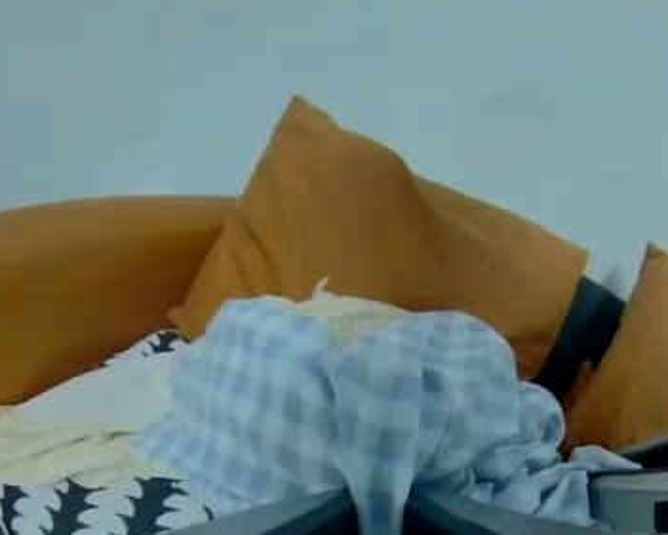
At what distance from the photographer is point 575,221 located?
0.453 m

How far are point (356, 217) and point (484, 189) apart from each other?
34.1cm

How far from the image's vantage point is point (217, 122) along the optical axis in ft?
2.585

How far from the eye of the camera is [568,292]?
0.335 metres

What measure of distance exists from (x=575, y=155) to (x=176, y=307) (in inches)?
27.88

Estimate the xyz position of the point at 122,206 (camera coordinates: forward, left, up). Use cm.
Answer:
(29.2, 22.9, 7.7)

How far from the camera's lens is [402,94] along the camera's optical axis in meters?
0.576

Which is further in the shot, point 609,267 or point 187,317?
point 609,267

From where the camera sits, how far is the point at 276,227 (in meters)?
0.333

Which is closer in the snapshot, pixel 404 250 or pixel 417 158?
pixel 404 250

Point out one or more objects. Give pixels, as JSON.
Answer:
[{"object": "cream garment", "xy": [73, 414]}, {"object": "shirt", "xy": [320, 414]}]

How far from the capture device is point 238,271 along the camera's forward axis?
1.079ft

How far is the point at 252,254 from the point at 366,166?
0.550ft

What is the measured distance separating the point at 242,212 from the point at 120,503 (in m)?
0.325

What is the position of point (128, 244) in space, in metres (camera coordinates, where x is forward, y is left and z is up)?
(0.280, 0.214, 0.033)

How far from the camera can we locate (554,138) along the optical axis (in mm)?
458

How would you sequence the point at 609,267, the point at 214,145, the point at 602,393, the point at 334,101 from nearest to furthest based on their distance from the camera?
the point at 602,393 < the point at 609,267 < the point at 334,101 < the point at 214,145

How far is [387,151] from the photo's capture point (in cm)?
37.0
